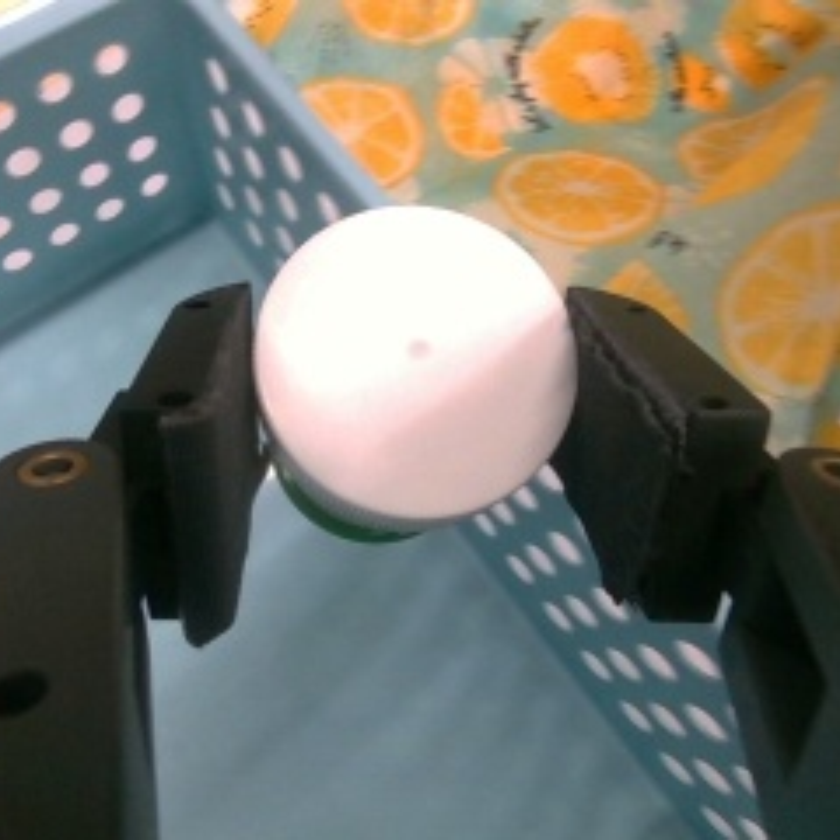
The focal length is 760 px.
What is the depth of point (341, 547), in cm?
21.4
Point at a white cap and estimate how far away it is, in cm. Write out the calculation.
Pixel: (414, 376)
Edge pixels: (372, 210), (455, 514)
Size in the image = √((455 − 372)² + (514 − 210)²) = 315 px
Physical size ≈ 3.7 cm
Distance from the camera = focal length × physical size / size in the image = 760 × 3.7 / 315 = 8.9 cm
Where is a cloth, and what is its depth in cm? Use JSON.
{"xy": [796, 166], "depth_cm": 17.6}
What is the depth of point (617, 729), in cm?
19.9
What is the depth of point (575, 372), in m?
0.094
